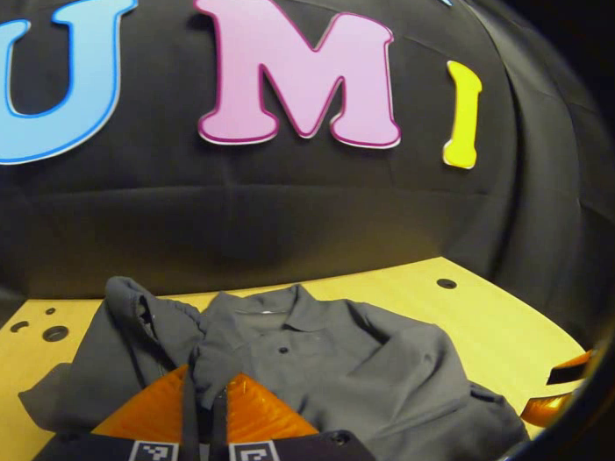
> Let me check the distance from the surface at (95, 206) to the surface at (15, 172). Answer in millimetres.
152 millimeters
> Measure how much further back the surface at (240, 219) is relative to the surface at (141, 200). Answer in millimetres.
91 millimeters
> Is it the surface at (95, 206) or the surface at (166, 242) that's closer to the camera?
the surface at (95, 206)
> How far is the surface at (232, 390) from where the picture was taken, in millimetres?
101 millimeters
